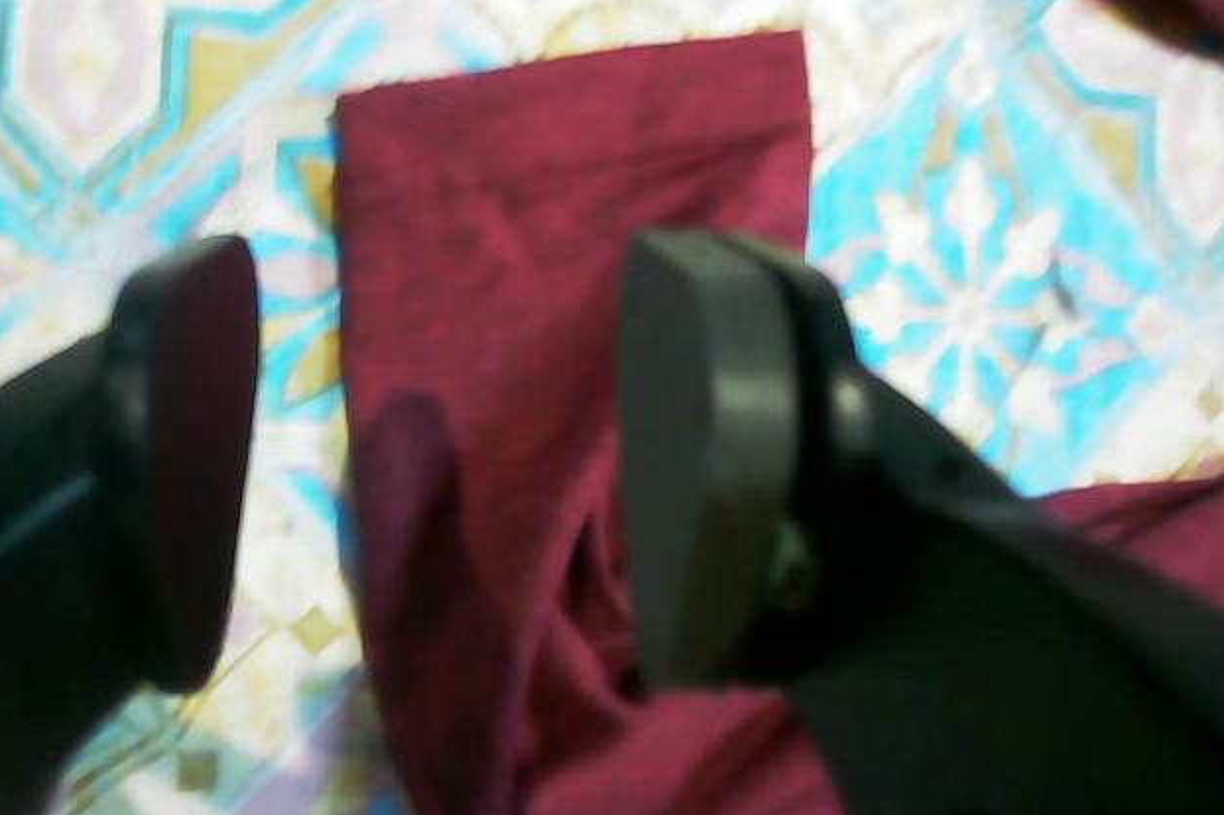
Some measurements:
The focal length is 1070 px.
Taking its longest dimension, the sleeve cuff at (579, 121) measures about 98 mm.
The sleeve cuff at (579, 121) measures 23 mm across.
